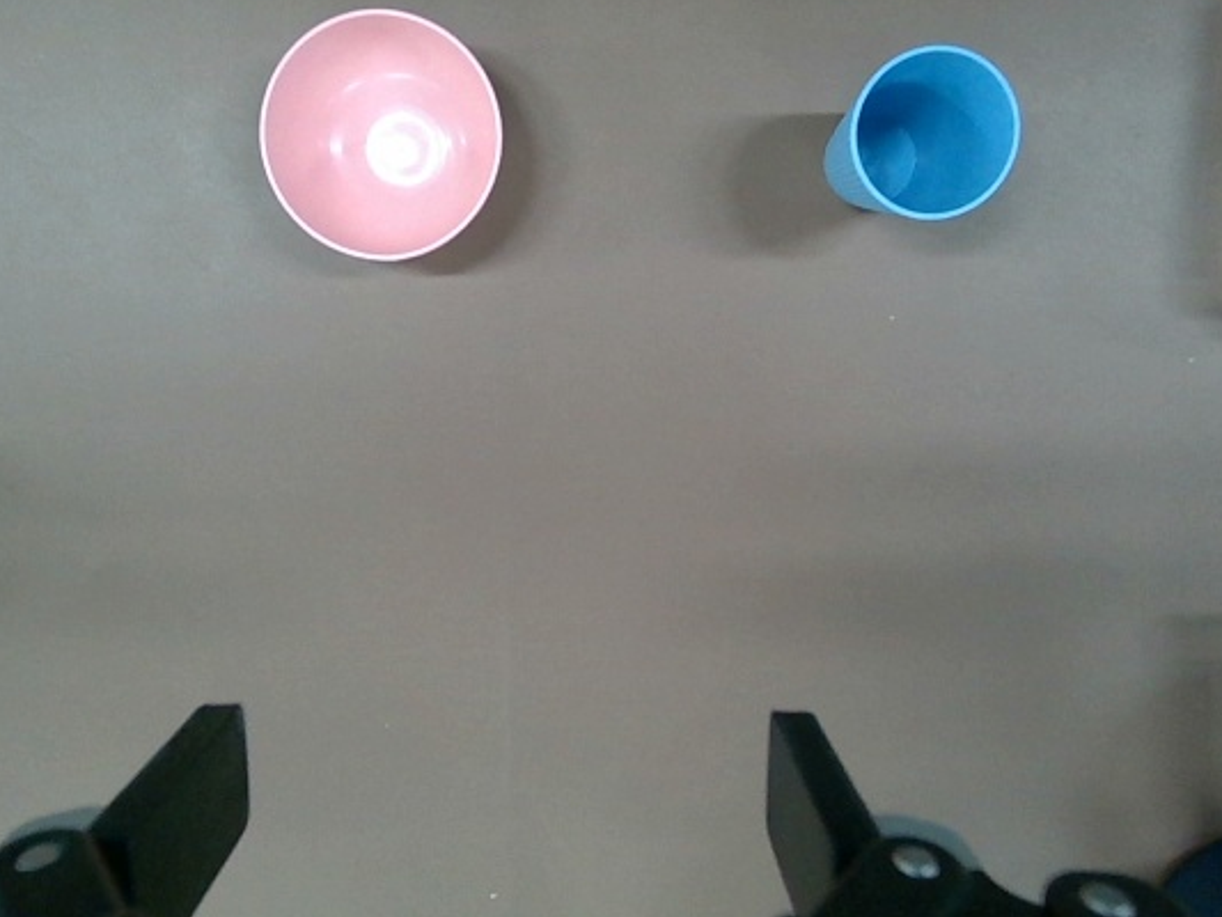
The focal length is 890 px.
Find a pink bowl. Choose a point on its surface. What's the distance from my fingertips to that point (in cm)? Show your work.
Where the fingertips would meet: at (515, 730), depth ≈ 16.4 cm
Pink bowl: at (381, 118), depth ≈ 53.2 cm
Forward = object depth − fingertip depth = 53.2 − 16.4 = 36.8 cm
Right of the fingertips ≈ -10.5 cm
Down from the fingertips ≈ -23.3 cm
Total distance = √(forward² + right² + down²) = √(36.8² + (-10.5)² + (-23.3)²) = 44.8 cm
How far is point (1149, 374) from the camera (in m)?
0.55
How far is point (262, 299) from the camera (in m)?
0.56
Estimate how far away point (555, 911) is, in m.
0.61
